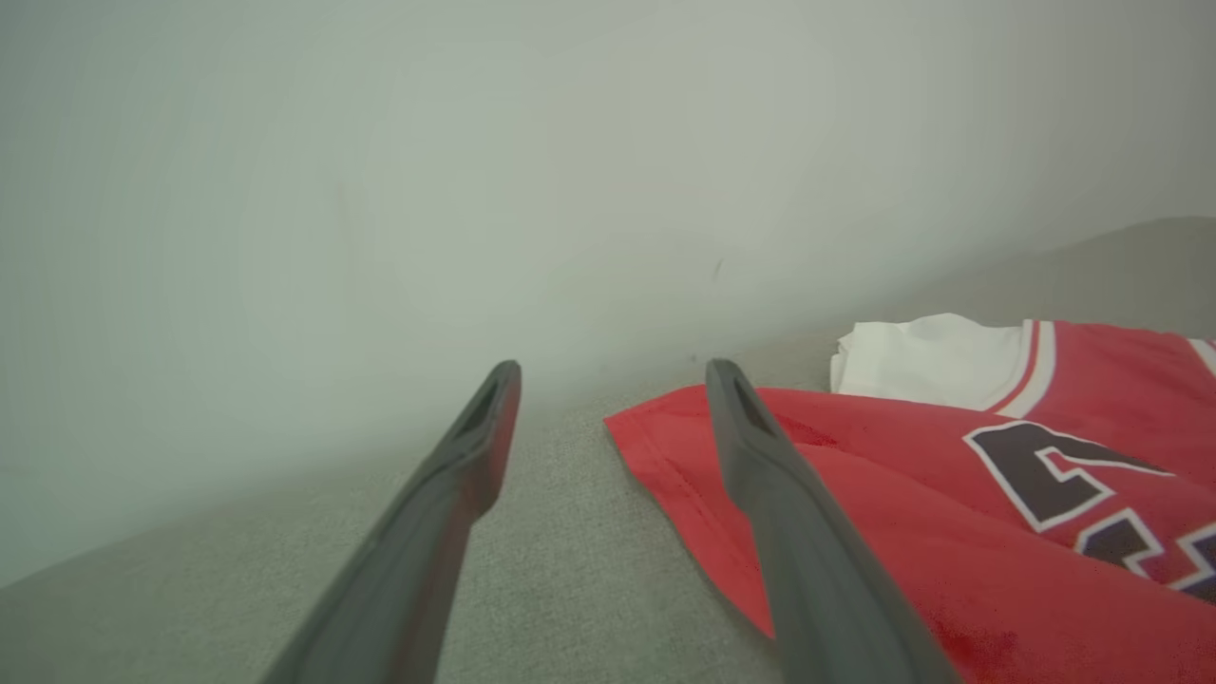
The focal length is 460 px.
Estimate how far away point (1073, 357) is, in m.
0.245
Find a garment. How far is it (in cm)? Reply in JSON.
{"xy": [985, 495], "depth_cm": 17.5}
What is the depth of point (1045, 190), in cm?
46.4
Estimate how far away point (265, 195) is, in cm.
28.3
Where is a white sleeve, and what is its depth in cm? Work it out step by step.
Position in the image: (947, 362)
Edge pixels: (839, 349), (1026, 367)
Span in pixels = √((1026 - 839)² + (367 - 349)²) = 188 px
Real span ≈ 10.1 cm
Depth = focal length · real span / span in pixels = 460 · 10.1 / 188 = 24.7 cm
